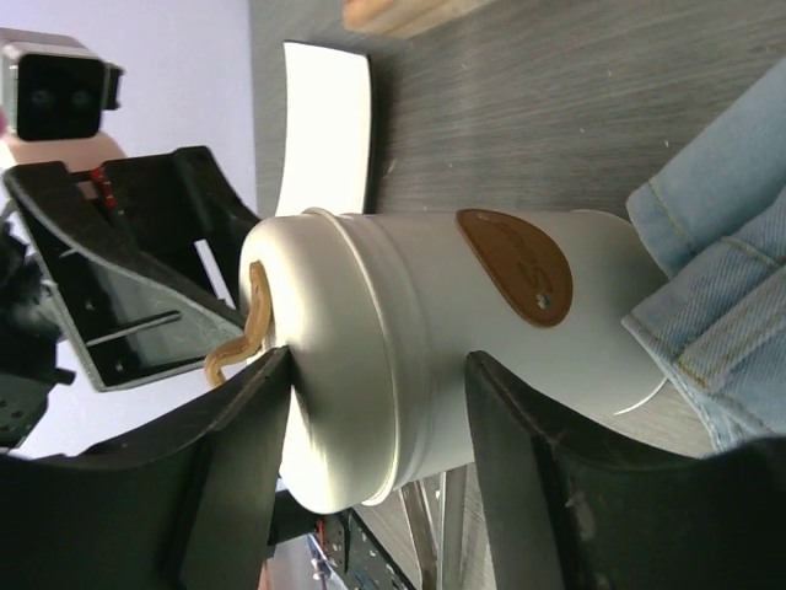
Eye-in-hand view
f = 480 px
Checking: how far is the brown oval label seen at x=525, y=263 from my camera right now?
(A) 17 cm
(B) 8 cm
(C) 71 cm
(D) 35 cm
(A) 17 cm

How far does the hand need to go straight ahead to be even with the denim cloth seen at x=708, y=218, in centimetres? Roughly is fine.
4 cm

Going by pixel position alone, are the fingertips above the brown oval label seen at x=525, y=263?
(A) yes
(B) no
(B) no

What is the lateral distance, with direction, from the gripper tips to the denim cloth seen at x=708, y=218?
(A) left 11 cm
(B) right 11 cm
(B) right 11 cm

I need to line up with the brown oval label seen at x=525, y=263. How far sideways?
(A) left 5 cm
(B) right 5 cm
(B) right 5 cm

